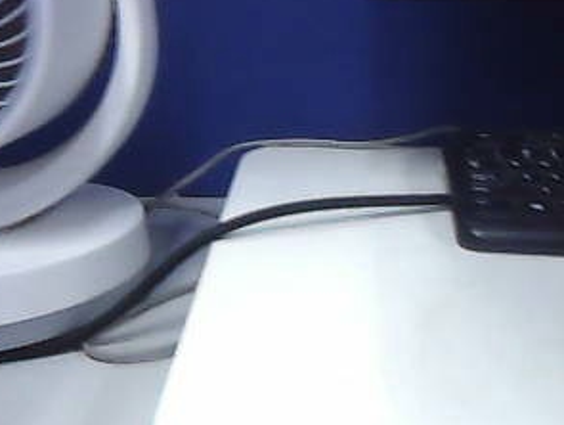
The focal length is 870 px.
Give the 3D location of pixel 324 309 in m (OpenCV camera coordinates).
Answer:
(0.022, 0.050, 0.444)

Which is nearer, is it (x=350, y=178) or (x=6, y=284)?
(x=6, y=284)

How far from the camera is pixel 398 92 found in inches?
29.19

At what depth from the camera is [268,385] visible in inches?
14.69

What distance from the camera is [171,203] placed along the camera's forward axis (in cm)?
75.6

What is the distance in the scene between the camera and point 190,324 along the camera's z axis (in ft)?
1.411

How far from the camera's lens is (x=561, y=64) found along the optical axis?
2.340ft

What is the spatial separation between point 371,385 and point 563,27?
0.443 m

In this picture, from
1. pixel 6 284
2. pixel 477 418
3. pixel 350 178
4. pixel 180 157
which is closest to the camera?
pixel 477 418

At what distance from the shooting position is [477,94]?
28.88 inches

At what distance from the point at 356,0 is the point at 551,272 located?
32.8cm

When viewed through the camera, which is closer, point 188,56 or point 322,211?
point 322,211

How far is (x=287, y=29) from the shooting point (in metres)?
0.733

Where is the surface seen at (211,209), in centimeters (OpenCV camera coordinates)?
(-5.9, -0.2, 73.7)

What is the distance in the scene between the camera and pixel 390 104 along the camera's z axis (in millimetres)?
747

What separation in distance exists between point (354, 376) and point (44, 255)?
226mm

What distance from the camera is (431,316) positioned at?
1.415 ft

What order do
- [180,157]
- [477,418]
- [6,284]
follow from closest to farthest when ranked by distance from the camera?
[477,418]
[6,284]
[180,157]

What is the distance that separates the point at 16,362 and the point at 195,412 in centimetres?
20.1

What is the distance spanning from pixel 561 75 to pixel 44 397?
0.483 metres

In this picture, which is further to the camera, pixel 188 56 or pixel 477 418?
pixel 188 56

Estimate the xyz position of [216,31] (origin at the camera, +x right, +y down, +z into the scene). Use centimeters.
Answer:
(-5.3, -14.9, 73.9)

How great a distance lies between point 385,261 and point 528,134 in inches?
7.76
